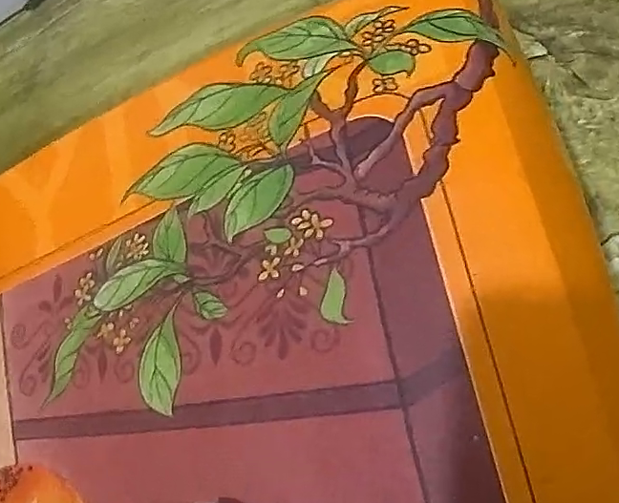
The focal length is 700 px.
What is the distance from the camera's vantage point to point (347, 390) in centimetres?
13.6

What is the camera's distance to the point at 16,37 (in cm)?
44.7

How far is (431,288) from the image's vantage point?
13.6 centimetres

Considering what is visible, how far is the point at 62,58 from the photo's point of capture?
15.84 inches

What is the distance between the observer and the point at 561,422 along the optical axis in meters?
0.129

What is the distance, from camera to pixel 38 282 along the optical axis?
195 mm

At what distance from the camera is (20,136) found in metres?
0.388

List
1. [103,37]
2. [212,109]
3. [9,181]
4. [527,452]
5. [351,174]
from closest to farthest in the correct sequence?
[527,452] → [351,174] → [212,109] → [9,181] → [103,37]

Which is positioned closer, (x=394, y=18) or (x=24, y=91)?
(x=394, y=18)

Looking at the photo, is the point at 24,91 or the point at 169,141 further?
the point at 24,91

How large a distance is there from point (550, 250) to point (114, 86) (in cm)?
28.8

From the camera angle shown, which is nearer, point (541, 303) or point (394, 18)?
point (541, 303)

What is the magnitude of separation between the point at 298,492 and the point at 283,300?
39mm

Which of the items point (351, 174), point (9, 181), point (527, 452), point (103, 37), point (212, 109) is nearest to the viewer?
point (527, 452)

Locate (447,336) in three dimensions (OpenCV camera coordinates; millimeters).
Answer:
(26, 16, 134)

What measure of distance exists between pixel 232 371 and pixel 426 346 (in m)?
0.042

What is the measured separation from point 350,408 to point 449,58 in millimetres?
79

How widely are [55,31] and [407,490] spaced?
392 mm

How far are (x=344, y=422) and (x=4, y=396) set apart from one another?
0.110m

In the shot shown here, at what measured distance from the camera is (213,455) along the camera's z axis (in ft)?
0.484

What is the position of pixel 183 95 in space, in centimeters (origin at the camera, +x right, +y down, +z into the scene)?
(-3.6, -4.3, 19.5)

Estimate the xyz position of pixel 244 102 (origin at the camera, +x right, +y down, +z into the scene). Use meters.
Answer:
(-0.017, -0.038, 0.179)

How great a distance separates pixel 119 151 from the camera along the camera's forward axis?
19.8 centimetres
